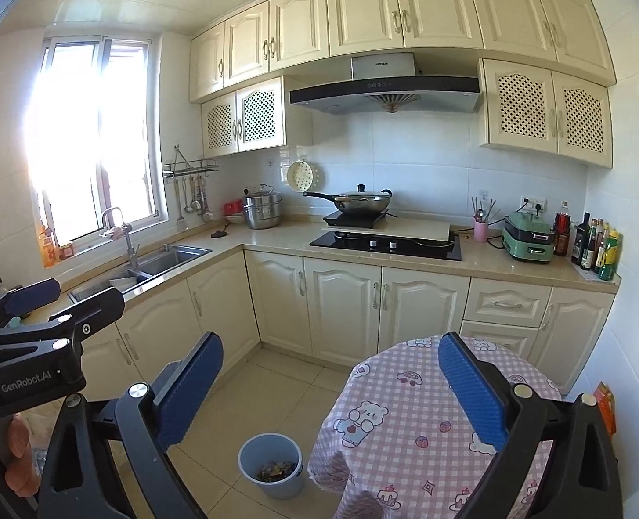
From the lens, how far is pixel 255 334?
1722 millimetres

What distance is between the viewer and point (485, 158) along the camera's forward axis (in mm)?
1273

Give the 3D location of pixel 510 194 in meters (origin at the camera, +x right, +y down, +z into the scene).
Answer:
(1.109, -0.380, 1.263)

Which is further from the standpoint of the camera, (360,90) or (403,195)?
(403,195)

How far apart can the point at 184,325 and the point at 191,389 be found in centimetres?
127.9

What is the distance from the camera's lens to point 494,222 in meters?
1.351

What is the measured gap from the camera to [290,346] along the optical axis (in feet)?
5.468

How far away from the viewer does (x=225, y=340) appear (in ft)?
4.797

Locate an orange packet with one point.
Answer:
[605, 405]

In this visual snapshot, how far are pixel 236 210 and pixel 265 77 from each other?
98.6cm

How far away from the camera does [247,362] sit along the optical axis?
66.09 inches

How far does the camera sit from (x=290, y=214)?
78.83 inches

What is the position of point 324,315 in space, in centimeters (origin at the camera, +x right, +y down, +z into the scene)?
(2.5, 29.9, 144.0)

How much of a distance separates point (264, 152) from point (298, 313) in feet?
4.031

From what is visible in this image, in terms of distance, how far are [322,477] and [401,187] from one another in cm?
153.1

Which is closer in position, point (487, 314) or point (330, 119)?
point (487, 314)

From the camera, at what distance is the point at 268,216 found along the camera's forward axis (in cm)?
179.9

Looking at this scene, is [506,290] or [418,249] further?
[418,249]
